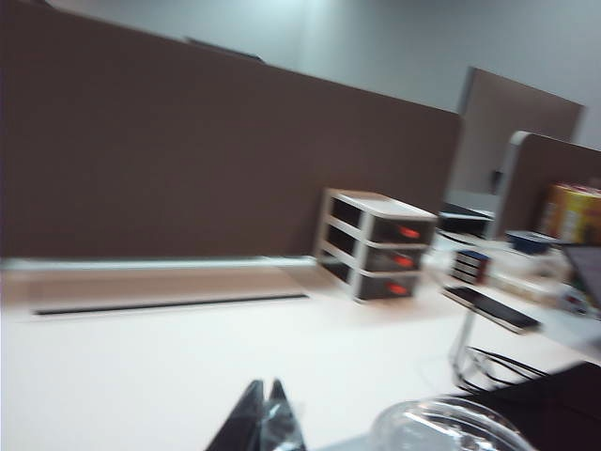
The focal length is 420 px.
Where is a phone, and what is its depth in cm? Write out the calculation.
Location: (498, 312)
Edges: (446, 287), (531, 329)
Size in the image = √((531 - 446)² + (329 - 287)²) = 95 px
Physical size ≈ 16.2 cm
Distance = focal length × physical size / size in the image = 420 × 16.2 / 95 = 71.6 cm
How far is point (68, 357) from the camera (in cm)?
42.9
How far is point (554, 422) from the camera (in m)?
0.461
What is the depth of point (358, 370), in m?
0.503
